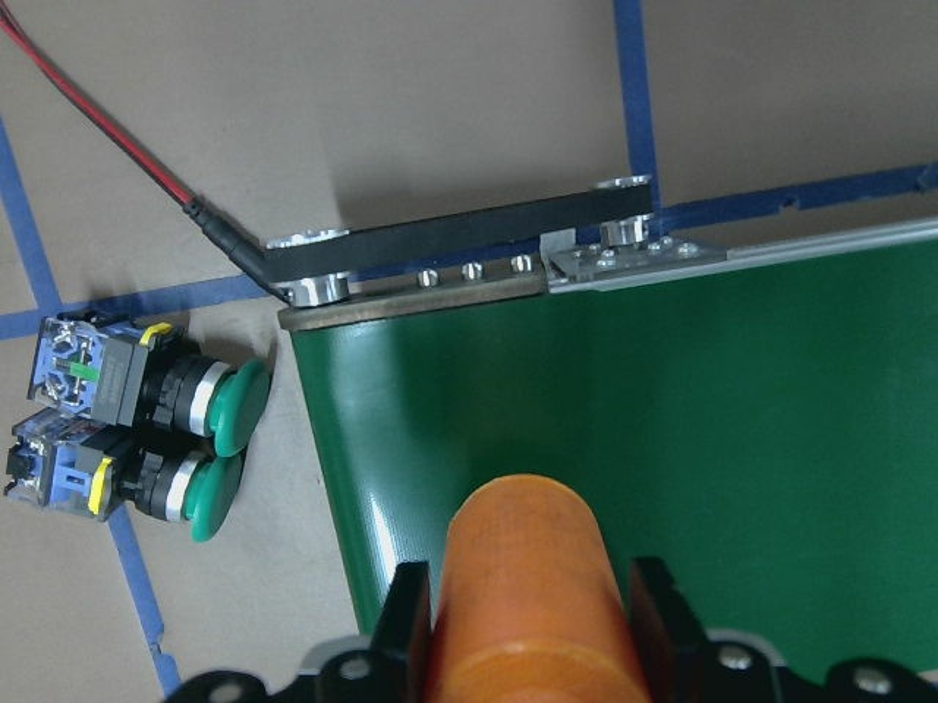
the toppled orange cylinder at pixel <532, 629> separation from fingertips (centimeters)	4
